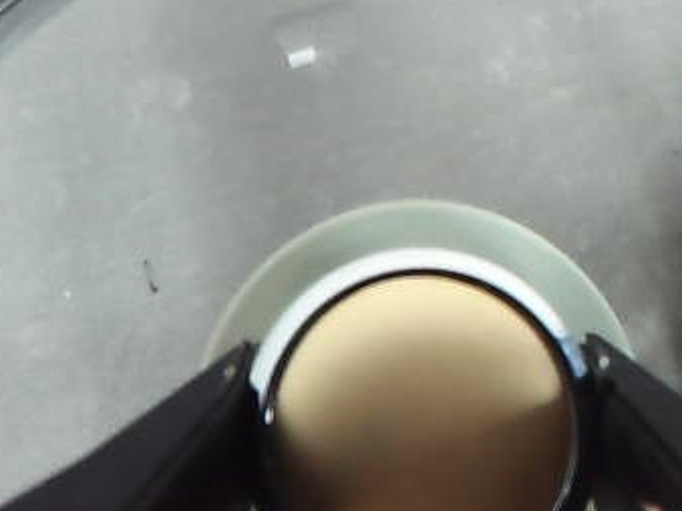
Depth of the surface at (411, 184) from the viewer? 411 mm.
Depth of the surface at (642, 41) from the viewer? 419 mm.
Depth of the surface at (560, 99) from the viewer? 417 mm.
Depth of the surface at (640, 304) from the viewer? 389 mm.
